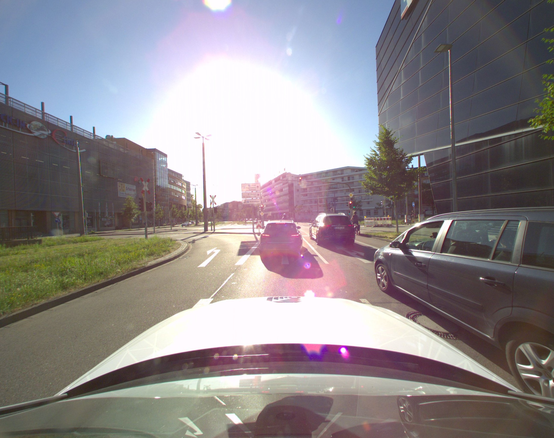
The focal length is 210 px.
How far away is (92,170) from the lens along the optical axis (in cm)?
5365

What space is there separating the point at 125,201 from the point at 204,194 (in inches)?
1926

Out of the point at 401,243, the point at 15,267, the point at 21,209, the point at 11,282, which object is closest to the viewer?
the point at 401,243

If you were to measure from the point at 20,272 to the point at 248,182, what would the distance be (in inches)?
671

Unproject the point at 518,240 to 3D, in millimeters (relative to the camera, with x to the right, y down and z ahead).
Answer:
(2164, 203, 1891)

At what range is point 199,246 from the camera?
12.8 m

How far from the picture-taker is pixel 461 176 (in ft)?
45.0

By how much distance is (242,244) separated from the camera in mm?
12237

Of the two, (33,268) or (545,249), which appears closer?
(545,249)

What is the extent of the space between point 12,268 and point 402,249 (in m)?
11.8

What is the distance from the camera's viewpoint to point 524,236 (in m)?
1.87

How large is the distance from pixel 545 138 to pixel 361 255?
5.87 metres

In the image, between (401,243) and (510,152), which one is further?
(510,152)

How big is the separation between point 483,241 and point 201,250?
35.7 feet

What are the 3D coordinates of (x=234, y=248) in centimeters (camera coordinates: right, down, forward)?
(-247, 158, 1097)

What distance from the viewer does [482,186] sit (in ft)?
40.6

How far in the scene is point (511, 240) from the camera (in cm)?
192

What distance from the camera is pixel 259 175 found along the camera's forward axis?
2156 cm

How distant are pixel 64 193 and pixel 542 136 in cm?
6411

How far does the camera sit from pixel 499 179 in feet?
37.1

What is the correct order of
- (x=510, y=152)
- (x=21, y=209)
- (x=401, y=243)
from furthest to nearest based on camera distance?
(x=21, y=209)
(x=510, y=152)
(x=401, y=243)

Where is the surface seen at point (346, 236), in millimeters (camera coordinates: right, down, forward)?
(3411, 955, 10748)
